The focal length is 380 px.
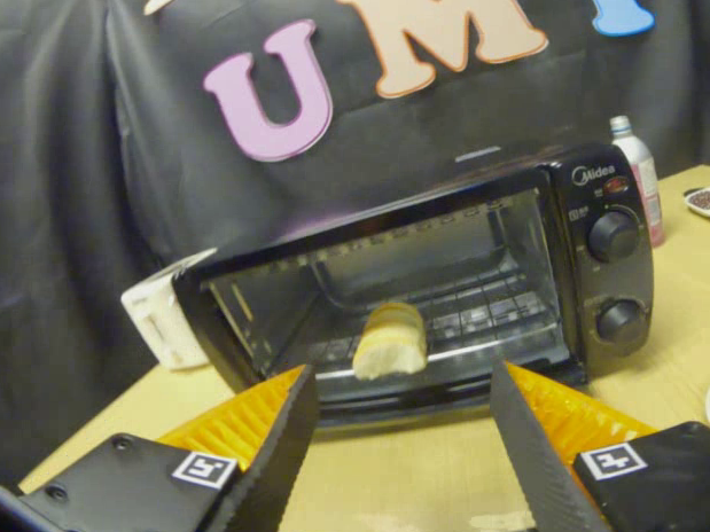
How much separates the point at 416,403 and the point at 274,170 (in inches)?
25.04

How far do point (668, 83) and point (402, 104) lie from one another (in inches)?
22.32

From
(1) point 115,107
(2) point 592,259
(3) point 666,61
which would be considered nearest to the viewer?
(2) point 592,259

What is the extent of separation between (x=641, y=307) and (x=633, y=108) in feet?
1.934

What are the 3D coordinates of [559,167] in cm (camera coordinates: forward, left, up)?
(18.9, -11.9, 6.4)

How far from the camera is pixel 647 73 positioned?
47.0 centimetres

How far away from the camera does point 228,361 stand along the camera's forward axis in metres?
0.300

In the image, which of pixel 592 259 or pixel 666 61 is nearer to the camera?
pixel 592 259

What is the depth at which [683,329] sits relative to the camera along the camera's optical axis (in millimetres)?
243

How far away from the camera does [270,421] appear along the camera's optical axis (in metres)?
0.111

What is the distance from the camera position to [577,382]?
240 millimetres

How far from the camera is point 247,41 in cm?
65.5

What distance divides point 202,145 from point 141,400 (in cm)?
63.6

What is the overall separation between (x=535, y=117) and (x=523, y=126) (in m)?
0.031

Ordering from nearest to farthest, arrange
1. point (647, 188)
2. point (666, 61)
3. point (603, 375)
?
point (603, 375) < point (647, 188) < point (666, 61)

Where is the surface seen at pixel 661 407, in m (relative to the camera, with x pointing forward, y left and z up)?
(0.189, -0.217, -0.133)

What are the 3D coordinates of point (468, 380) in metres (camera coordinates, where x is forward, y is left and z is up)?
(0.281, -0.088, -0.108)

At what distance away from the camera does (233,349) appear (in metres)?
0.296

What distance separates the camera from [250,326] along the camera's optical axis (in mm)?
309

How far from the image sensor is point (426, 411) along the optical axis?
11.17 inches

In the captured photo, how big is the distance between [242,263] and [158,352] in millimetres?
431

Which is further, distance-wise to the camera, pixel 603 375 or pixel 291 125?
pixel 291 125

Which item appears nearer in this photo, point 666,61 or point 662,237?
point 662,237
